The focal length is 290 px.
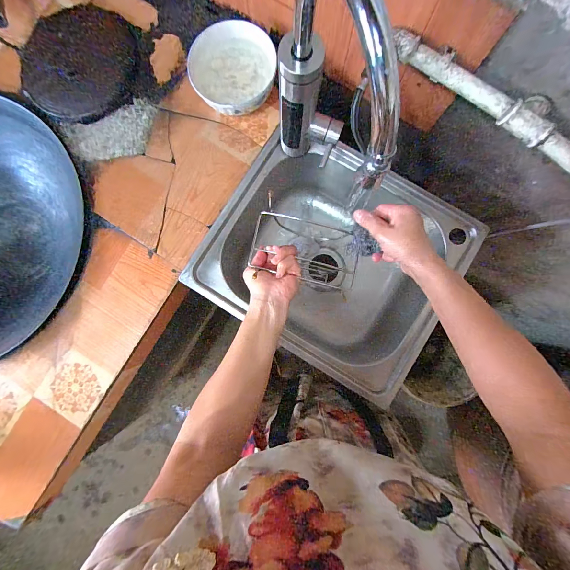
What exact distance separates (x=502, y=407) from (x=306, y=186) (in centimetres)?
53.2

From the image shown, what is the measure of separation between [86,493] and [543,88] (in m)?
1.879

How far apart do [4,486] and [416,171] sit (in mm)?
1001

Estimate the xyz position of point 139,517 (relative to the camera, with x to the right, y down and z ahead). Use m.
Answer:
(-0.114, 0.181, 0.223)

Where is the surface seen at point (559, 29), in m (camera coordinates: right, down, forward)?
(0.306, -0.284, 0.319)

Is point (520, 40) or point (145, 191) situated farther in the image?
point (145, 191)

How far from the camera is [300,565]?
7.34 inches

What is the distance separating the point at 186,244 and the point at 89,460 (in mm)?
1254

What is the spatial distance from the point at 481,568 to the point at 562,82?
20.25 inches

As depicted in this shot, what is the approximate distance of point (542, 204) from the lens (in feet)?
1.728

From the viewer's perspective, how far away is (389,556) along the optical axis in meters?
0.192

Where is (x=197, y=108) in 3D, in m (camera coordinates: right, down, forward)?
(-0.169, -0.342, 0.554)

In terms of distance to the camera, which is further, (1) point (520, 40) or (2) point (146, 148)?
(2) point (146, 148)

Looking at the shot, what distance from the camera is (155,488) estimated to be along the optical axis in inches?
11.12

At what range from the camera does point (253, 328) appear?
0.403m

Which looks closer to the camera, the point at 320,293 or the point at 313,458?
the point at 313,458

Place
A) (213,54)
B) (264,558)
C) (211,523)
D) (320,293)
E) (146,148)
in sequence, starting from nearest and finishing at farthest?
(264,558) → (211,523) → (213,54) → (146,148) → (320,293)

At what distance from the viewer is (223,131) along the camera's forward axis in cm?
55.1

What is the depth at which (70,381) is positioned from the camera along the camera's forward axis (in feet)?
1.810

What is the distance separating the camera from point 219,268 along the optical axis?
0.536 metres

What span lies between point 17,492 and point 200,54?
2.848 feet

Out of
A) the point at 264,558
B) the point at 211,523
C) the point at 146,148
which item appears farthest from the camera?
the point at 146,148

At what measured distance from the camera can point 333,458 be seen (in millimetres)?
276
